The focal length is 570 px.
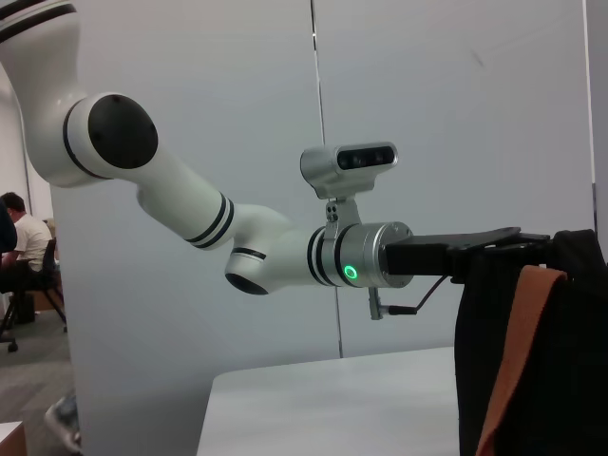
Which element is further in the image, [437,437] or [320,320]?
[320,320]

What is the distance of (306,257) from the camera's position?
522mm

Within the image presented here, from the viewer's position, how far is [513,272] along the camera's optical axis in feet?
1.16

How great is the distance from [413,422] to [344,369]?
0.21m

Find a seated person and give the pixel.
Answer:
(24, 238)

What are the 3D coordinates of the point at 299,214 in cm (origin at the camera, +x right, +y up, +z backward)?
(-1.7, 2.2, -85.6)

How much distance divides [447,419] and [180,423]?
1.403ft

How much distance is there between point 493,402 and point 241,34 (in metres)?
0.66

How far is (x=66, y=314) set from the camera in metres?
0.84

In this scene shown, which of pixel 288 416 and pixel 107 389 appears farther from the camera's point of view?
pixel 107 389

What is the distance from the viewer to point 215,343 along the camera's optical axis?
2.821ft

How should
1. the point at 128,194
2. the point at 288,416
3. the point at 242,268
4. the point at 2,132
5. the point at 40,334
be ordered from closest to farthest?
the point at 242,268 → the point at 288,416 → the point at 128,194 → the point at 40,334 → the point at 2,132

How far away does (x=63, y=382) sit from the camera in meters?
2.90

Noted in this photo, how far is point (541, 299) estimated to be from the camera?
0.33 m

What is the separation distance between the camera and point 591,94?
883 millimetres

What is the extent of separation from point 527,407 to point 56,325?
14.277 feet

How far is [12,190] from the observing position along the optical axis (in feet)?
15.59

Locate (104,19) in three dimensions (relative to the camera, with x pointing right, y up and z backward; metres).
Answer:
(-0.290, 0.294, -0.814)
